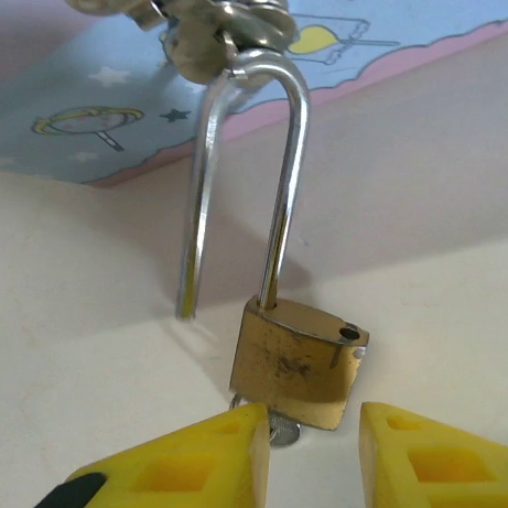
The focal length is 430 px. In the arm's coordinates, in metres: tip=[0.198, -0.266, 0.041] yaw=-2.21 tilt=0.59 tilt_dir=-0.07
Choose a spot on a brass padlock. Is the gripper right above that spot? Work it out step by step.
Brass padlock: at (300, 369)
Where the gripper would land: (327, 410)
Gap right in the image ~ -0.005 m
Gap up in the image ~ 0.010 m
Image right, in the arm's axes = (cos(yaw), sin(yaw)) = (cos(-2.21), sin(-2.21)) = (-0.597, -0.803)
Image up, in the arm's axes = (-sin(yaw), cos(yaw)) = (0.803, -0.597)
Move = gap right * image right + gap up * image up = -0.005 * (-0.597, -0.803) + 0.010 * (0.803, -0.597) = (0.011, -0.002) m
Target = tip + move = (0.198, -0.266) + (0.011, -0.002) = (0.209, -0.268) m
Length of the move = sqrt(0.011**2 + (-0.002)**2) = 0.011 m
Lined up (within 0.02 m)? 0.011 < 0.02, so yes
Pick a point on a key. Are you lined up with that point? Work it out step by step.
Key: at (281, 432)
Where the gripper would land: (327, 410)
Gap right in the image ~ -0.017 m
Gap up in the image ~ -0.011 m
Image right, in the arm's axes = (cos(yaw), sin(yaw)) = (cos(-2.21), sin(-2.21)) = (-0.597, -0.803)
Image up, in the arm's axes = (-sin(yaw), cos(yaw)) = (0.803, -0.597)
Move = gap right * image right + gap up * image up = -0.017 * (-0.597, -0.803) + (-0.011) * (0.803, -0.597) = (0.001, 0.020) m
Target = tip + move = (0.198, -0.266) + (0.001, 0.020) = (0.199, -0.246) m
Length of the move = sqrt(0.001**2 + 0.020**2) = 0.02002 m
Lined up (within 0.02 m)? 0.02002 >= 0.02, so no
